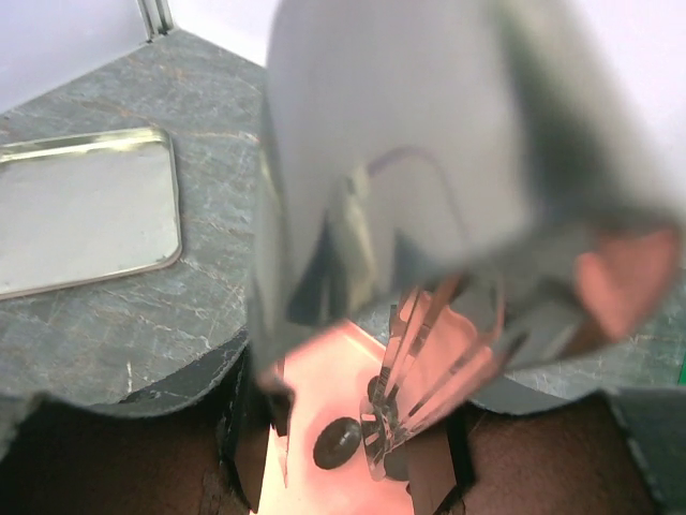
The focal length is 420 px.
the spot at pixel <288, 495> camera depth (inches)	10.4
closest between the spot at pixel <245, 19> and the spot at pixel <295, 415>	spot at pixel <295, 415>
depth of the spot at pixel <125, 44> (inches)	24.3
